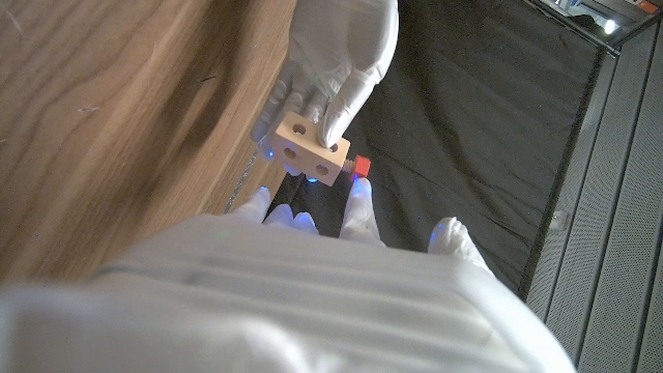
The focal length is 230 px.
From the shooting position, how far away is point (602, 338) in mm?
1081

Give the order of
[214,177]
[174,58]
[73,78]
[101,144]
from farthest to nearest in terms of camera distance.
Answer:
[214,177] > [174,58] > [101,144] > [73,78]

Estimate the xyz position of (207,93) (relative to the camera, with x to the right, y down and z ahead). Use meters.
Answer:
(-0.146, -0.106, 0.263)

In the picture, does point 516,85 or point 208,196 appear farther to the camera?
point 516,85

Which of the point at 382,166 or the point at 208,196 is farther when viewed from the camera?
the point at 382,166

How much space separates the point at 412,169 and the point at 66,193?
0.725 meters

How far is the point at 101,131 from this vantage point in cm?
17.6

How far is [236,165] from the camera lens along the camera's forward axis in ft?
1.287

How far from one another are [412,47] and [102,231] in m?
0.901

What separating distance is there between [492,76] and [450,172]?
1.182 ft

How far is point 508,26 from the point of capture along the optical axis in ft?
2.695

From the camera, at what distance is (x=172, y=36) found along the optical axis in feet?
0.646

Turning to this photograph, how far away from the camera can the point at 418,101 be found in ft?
2.522

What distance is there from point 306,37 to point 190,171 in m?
0.204

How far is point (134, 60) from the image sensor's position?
177 mm

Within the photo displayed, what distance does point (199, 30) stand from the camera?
218 millimetres

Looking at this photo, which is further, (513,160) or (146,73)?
(513,160)

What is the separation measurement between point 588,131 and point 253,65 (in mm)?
2084

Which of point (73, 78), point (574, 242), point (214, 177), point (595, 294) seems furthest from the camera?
point (574, 242)

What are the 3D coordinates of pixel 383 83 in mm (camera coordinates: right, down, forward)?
(160, -342, 769)

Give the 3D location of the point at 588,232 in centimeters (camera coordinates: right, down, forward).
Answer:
(140.6, 19.6, 128.2)

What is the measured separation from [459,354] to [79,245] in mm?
286

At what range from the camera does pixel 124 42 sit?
0.166 metres
